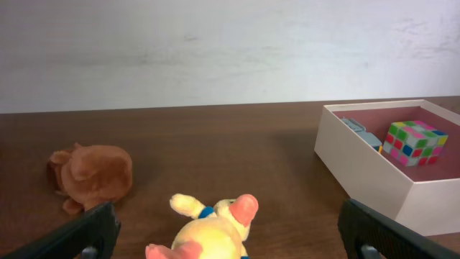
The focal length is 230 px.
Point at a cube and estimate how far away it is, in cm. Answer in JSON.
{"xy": [415, 141], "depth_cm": 36.2}
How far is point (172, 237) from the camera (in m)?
0.28
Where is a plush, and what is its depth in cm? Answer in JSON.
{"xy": [90, 169], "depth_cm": 28.7}
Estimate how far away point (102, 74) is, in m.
0.54
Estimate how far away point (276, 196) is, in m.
0.33
